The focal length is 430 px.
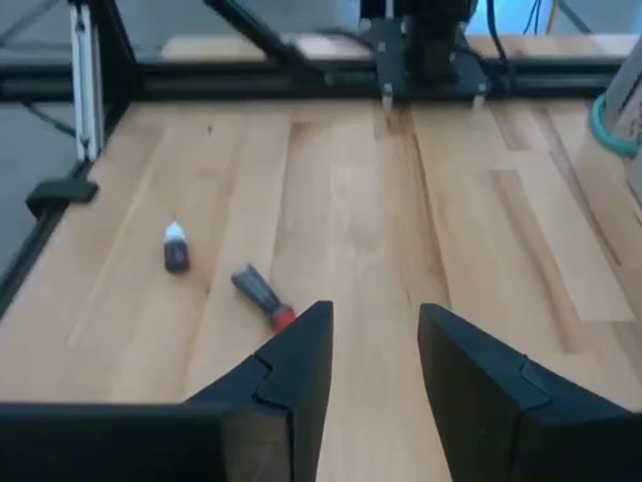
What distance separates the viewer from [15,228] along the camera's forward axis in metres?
0.396

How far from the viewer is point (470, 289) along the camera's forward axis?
1.073ft

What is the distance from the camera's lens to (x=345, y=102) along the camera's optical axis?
51.6 centimetres

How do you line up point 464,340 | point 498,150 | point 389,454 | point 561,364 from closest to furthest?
1. point 464,340
2. point 389,454
3. point 561,364
4. point 498,150

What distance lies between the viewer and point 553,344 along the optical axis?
0.963ft

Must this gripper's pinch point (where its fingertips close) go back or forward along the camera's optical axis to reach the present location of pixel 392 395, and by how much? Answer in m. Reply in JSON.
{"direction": "forward", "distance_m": 0.168}

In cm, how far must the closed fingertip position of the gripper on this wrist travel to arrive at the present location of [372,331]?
20.6

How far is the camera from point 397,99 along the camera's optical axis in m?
0.496

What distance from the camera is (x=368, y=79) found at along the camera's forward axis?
0.510 metres

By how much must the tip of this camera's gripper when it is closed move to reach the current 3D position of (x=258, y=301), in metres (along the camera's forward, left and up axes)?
(0.210, 0.061, -0.025)

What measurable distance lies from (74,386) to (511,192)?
1.265ft

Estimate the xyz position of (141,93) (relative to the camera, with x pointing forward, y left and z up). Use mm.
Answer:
(525, 212, 175)

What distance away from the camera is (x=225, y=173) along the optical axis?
1.425 feet

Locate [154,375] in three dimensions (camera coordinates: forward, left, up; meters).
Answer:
(0.294, 0.111, -0.090)

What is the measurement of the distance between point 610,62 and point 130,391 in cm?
62.7

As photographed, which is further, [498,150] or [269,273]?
[498,150]

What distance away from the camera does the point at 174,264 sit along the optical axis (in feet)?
1.129

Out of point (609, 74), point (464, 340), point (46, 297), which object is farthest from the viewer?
point (609, 74)

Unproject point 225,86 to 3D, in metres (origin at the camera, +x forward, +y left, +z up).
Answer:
(0.521, 0.112, 0.183)

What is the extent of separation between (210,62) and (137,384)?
1.342ft

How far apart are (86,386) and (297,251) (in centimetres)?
17.6

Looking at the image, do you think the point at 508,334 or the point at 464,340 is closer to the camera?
the point at 464,340

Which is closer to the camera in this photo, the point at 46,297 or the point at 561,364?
the point at 561,364

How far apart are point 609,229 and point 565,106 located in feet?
0.664

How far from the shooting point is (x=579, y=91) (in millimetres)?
498

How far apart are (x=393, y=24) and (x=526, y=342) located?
1.570 ft

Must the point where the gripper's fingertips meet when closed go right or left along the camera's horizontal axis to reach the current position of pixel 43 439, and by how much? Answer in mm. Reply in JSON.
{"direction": "left", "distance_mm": 39}
